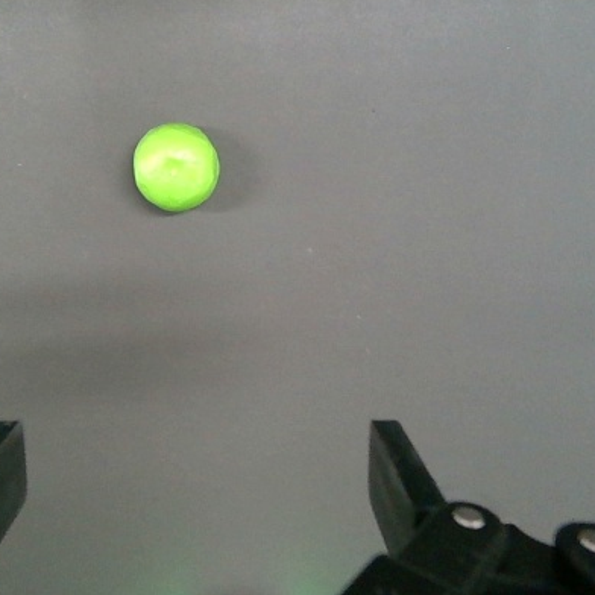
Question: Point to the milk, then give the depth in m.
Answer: I'd need a view that shows the milk, and this one doesn't.

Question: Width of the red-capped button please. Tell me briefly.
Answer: I can't tell, because I don't see any red-capped button.

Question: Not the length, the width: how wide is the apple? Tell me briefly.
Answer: I'd put it at 0.073 m.

